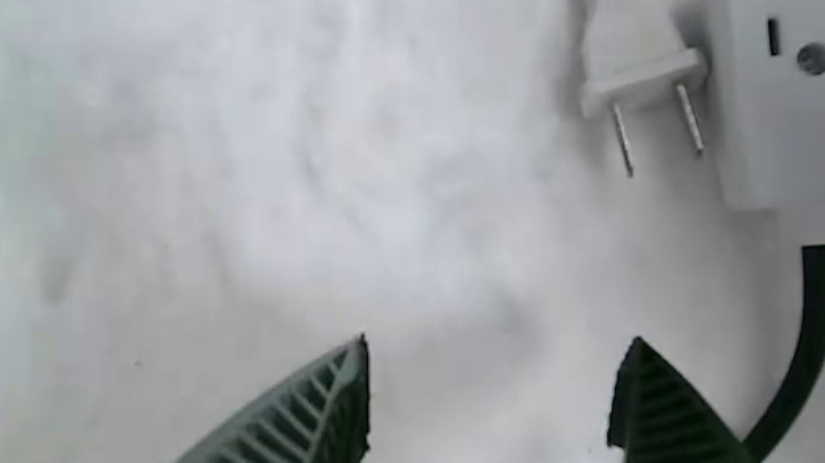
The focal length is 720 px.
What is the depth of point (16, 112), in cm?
15.6
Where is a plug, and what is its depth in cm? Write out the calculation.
Pixel: (639, 62)
Opposite edges: (582, 46), (695, 49)
Size in the image = √((695 − 582)² + (49 − 46)²) = 113 px
Real size ≈ 2.0 cm
Depth = focal length × real size / size in the image = 720 × 2.0 / 113 = 12.7 cm
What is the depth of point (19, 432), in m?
0.157
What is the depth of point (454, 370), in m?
0.141
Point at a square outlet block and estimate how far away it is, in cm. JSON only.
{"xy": [811, 130], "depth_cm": 11.4}
